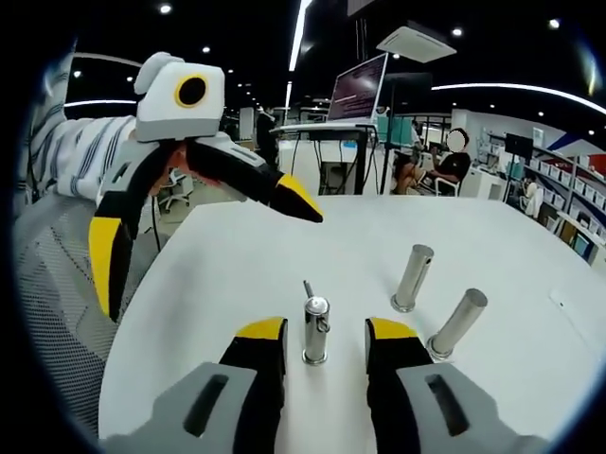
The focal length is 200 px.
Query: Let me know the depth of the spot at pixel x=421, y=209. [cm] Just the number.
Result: 42
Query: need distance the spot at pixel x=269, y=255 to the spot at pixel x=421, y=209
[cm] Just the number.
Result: 36
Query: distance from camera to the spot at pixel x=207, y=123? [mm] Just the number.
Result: 129
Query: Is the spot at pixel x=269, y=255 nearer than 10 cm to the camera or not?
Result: nope
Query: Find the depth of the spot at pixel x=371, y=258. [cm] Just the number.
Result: 25
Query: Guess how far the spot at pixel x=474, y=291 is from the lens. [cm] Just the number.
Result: 10
